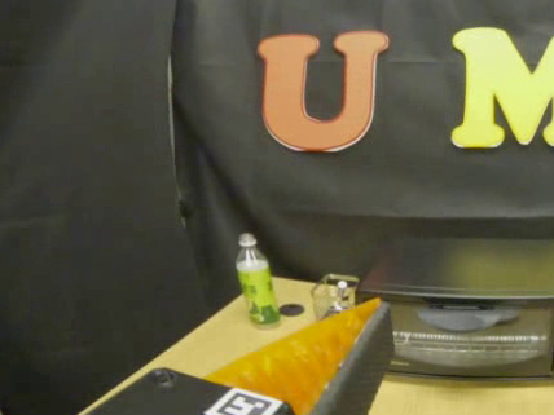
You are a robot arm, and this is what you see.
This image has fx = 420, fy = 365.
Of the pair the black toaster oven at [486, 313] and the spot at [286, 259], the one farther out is the spot at [286, 259].
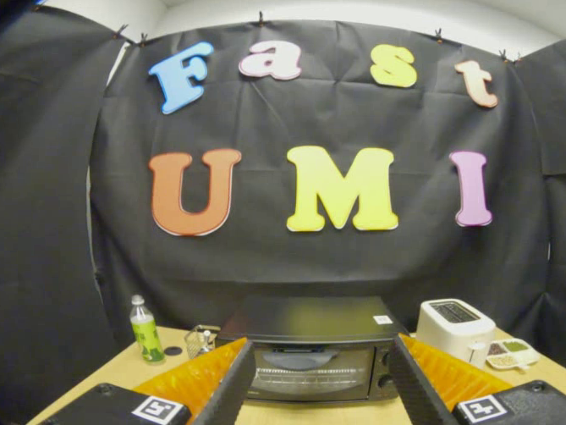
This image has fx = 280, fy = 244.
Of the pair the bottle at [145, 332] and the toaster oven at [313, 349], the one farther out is the bottle.
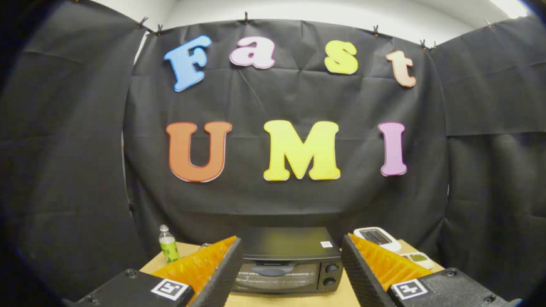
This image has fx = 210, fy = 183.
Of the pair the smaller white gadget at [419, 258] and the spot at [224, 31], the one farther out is the spot at [224, 31].
